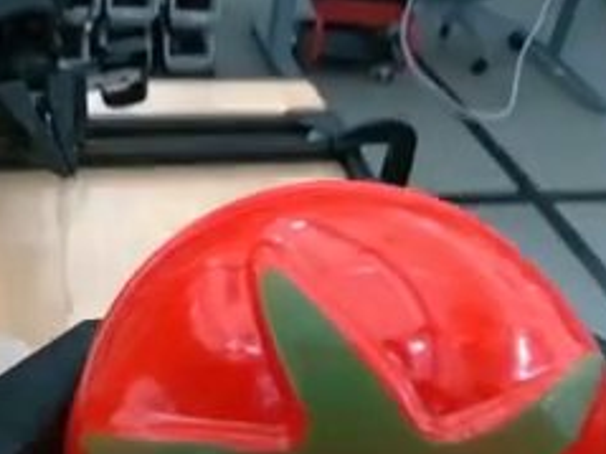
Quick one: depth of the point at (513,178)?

The depth is 2.56 m.

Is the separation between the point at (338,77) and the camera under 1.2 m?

no

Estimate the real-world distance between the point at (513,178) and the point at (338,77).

Estimated: 0.74 m.

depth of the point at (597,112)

It's 3.01 m away.

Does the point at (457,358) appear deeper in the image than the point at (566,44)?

no

